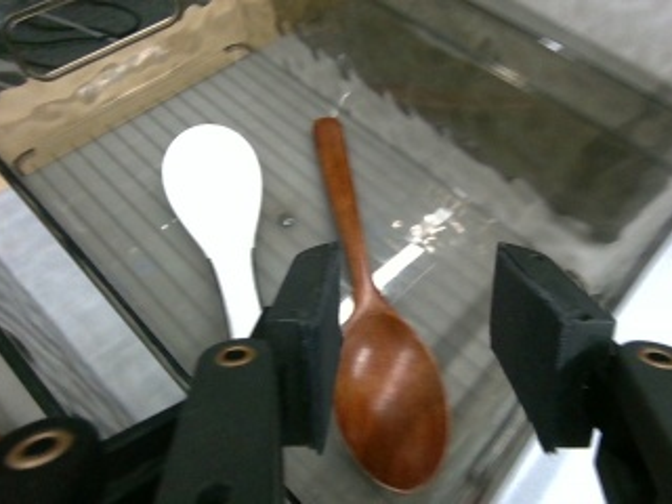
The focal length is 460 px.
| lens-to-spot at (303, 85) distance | 27 centimetres |
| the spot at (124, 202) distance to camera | 23 centimetres |
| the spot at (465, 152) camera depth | 21 centimetres |
